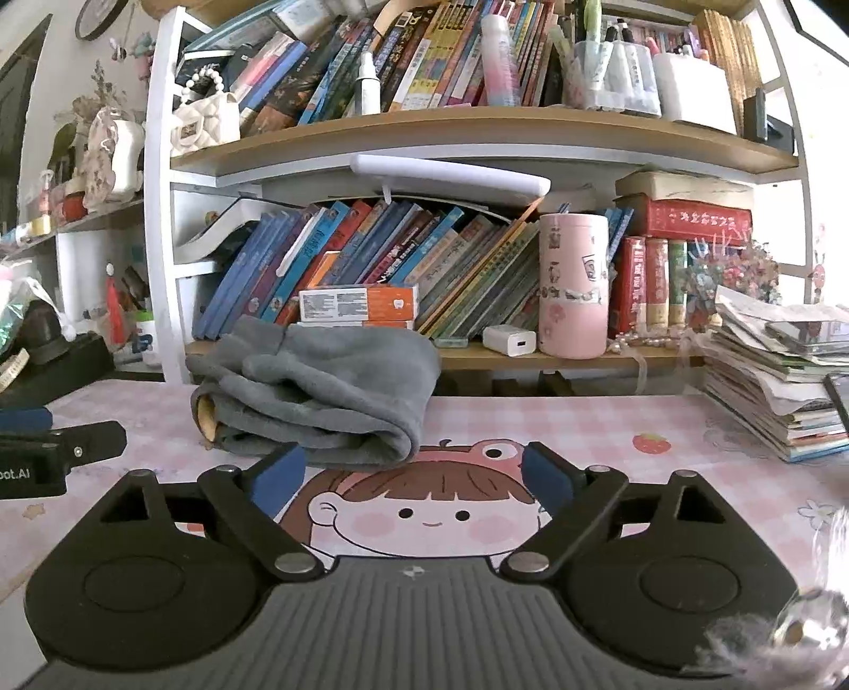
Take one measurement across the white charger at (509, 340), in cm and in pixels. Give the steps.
Physical span ≈ 6.6 cm
Edge pixels: (482, 333), (536, 347)
Span in the image = √((536 - 482)² + (347 - 333)²) = 56 px
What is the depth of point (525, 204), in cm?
43.3
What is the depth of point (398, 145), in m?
0.480
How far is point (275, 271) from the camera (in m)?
0.526
